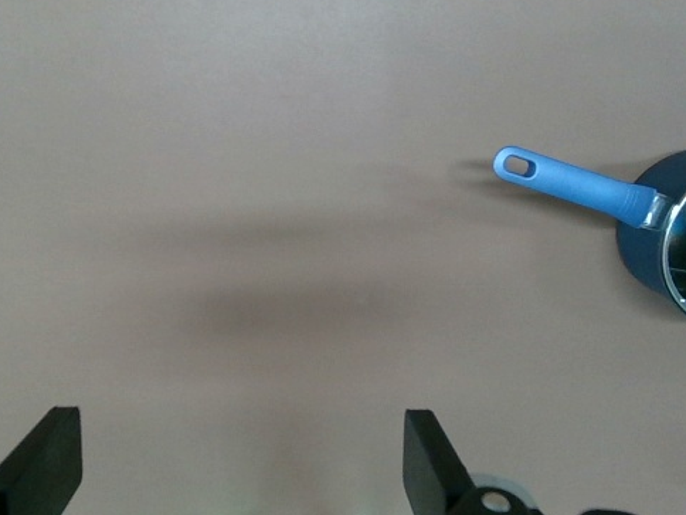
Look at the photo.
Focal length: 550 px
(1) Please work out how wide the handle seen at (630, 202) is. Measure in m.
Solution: about 0.030 m
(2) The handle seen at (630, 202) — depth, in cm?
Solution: about 48.1 cm
